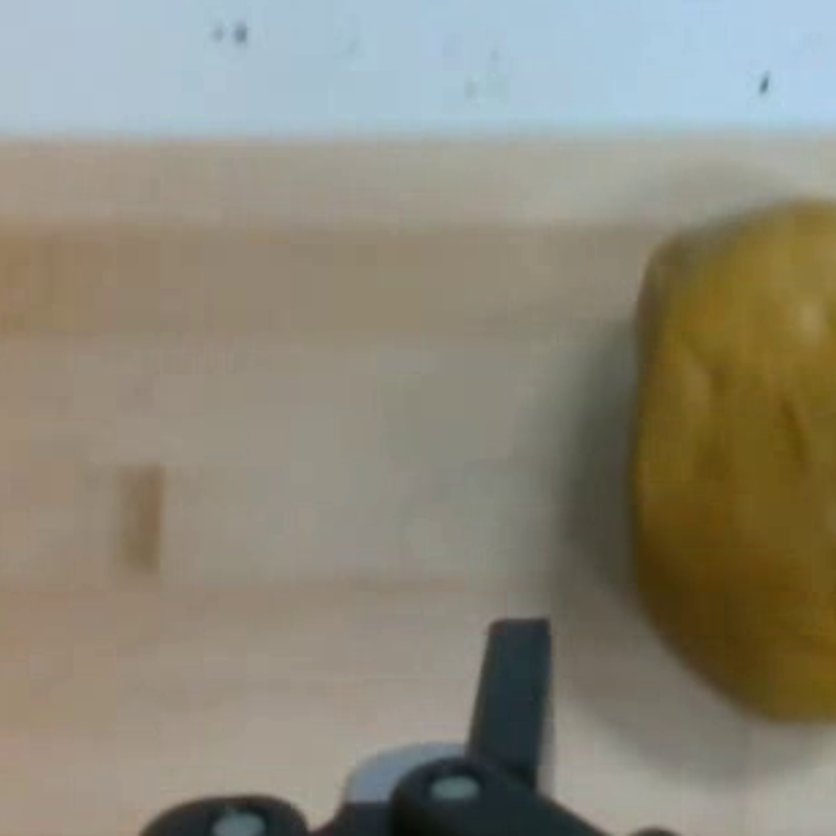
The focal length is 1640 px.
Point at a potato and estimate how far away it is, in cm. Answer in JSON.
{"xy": [791, 457], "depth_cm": 27.2}
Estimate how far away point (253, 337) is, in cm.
33.0
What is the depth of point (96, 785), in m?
0.306
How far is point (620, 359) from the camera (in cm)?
32.9
